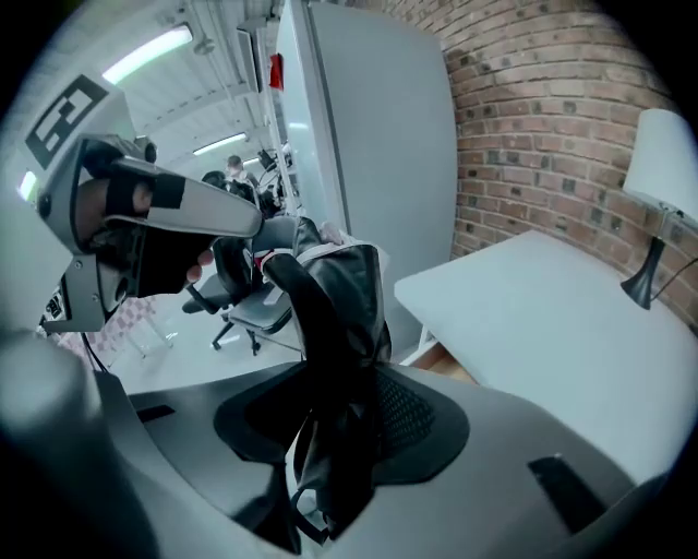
The camera sees point [238, 373] at a depth of 35.1 inches.
With point [314, 200] set to zero depth, point [195, 335] sits at 27.1 inches.
The distance from point [443, 204] to point [314, 200] is 18.7 inches.
Depth-wise, of point [407, 223] and point [256, 278], the nearer is point [407, 223].
Of point [240, 331] and point [443, 204], the camera is farther from point [240, 331].
